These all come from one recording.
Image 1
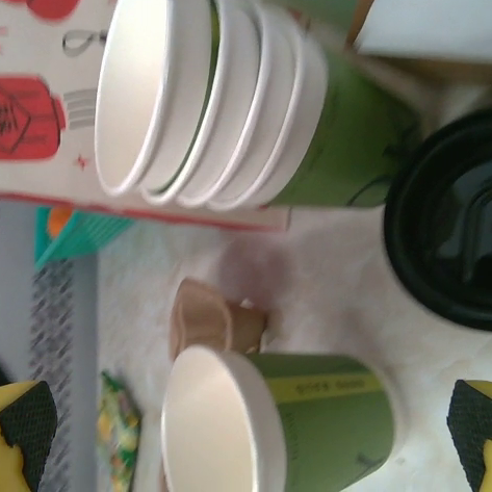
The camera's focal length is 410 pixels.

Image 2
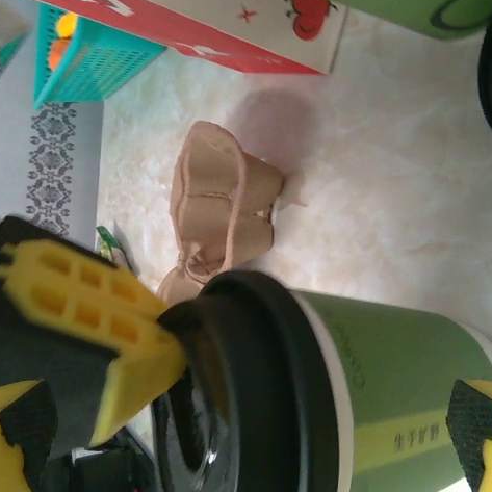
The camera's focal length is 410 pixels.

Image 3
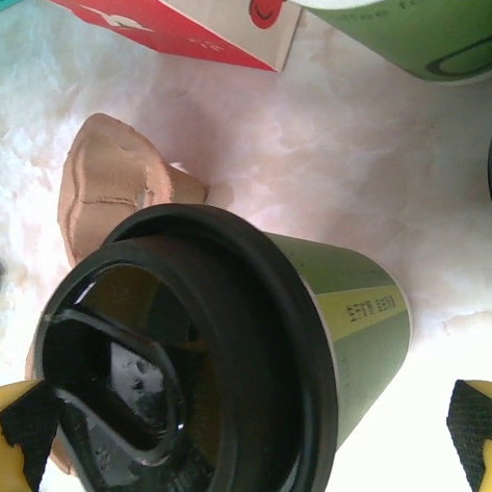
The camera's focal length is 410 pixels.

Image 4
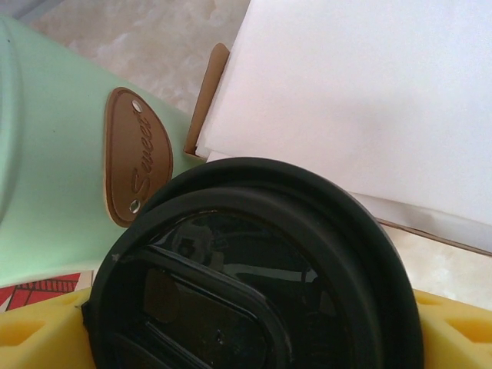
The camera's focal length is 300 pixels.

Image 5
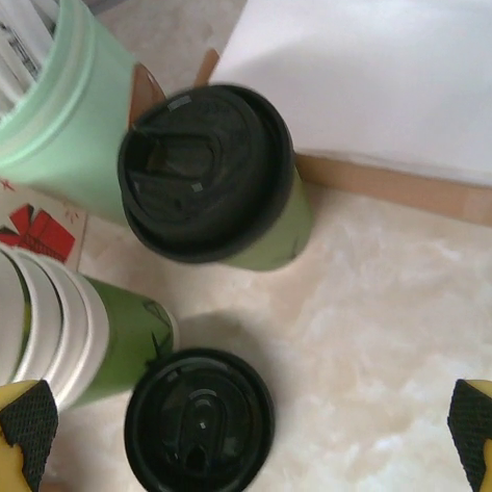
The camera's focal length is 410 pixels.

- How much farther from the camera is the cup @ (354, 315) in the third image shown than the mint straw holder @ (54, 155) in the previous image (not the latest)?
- 1.0 inches
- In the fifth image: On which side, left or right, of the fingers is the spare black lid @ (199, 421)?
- left
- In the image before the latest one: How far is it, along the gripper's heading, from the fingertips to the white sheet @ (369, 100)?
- 2.7 inches
